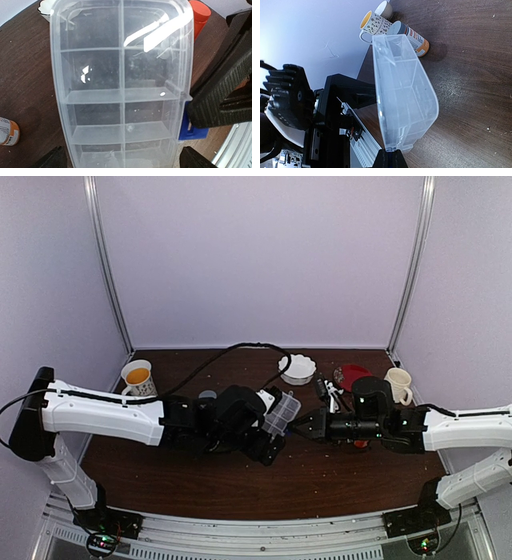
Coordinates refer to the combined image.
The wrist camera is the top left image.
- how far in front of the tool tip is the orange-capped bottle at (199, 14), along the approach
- 7.5 inches
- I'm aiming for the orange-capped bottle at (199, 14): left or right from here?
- right
